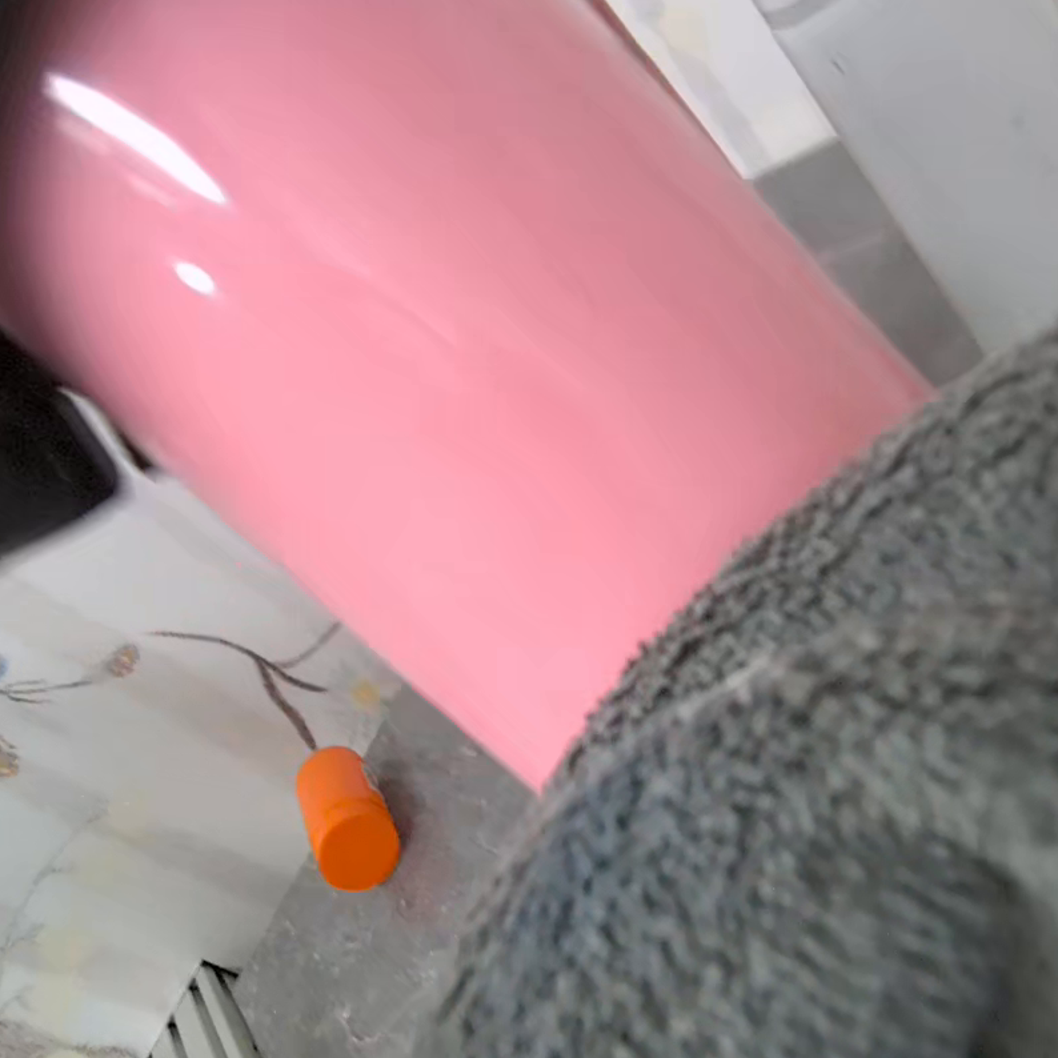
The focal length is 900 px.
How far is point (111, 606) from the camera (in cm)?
67.3
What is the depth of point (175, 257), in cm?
7.1
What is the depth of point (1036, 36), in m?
0.23
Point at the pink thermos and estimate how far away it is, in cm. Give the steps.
Position in the image: (412, 293)
Endpoints: (172, 471), (609, 33)
Apparent size = √((609 − 172)² + (471 − 33)²) = 619 px
Physical size ≈ 5.5 cm
Distance = focal length × physical size ÷ apparent size = 900 × 5.5 ÷ 619 = 8.0 cm
